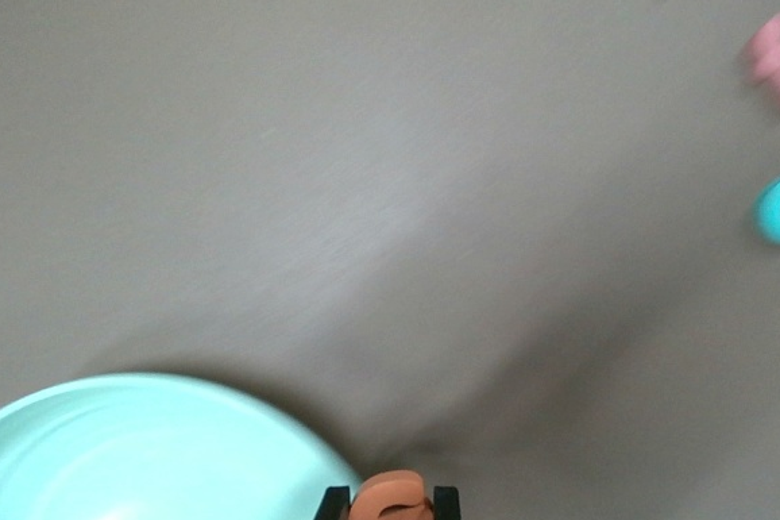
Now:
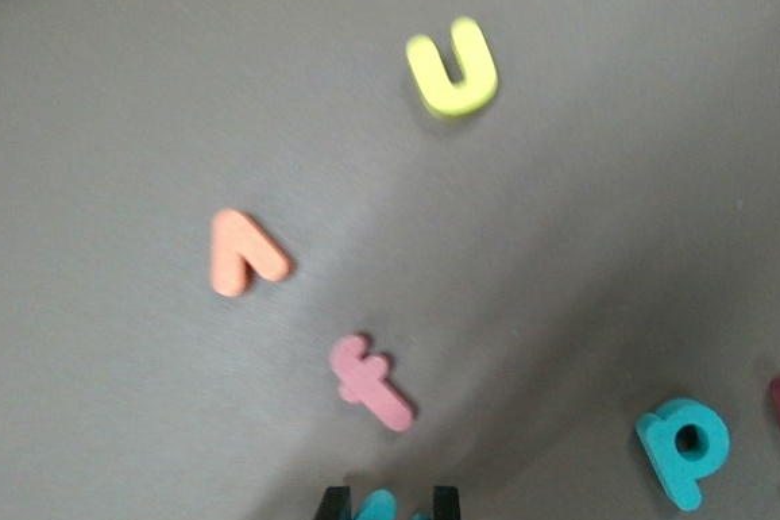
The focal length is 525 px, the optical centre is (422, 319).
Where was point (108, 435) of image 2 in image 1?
[556, 84]
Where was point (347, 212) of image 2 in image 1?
out of view
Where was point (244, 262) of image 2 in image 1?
out of view
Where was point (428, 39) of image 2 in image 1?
out of view
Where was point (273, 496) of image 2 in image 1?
[682, 151]
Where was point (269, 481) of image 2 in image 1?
[680, 138]
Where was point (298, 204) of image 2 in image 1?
out of view
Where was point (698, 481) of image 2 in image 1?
out of view
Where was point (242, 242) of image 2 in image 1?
out of view
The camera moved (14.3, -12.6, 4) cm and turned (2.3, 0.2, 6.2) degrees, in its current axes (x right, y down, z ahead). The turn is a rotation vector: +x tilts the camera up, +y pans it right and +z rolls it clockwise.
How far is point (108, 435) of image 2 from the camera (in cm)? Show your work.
Same point in image 1: (556, 84)
Lens distortion: small
With the camera's turn undone = (556, 84) rotated by (-2.3, -0.2, -6.2) degrees = (527, 96)
Shift in x = 527 − 108 = 419 px
Pixels from centre = 527 − 422 = 105 px
Depth = (focal length × move right − pixels from centre × move ahead) ÷ shift = (525 × 14.3 − 105 × 4) ÷ 419 = (7507.5 − 420) ÷ 419 = 7087.5 ÷ 419 = 16.9 cm
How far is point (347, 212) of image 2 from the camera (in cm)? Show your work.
Same point in image 1: out of view, so can't triangulate
Estimated depth ≈ 16.4 cm
